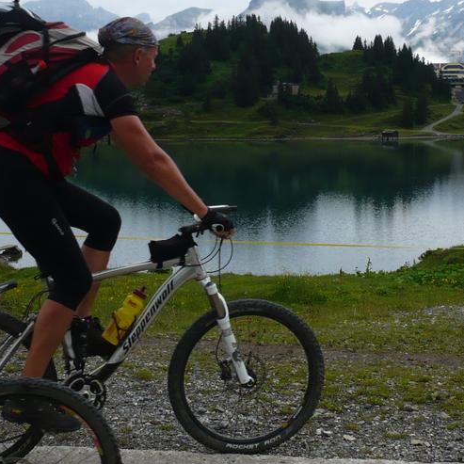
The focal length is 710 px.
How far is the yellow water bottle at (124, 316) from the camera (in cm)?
470.3
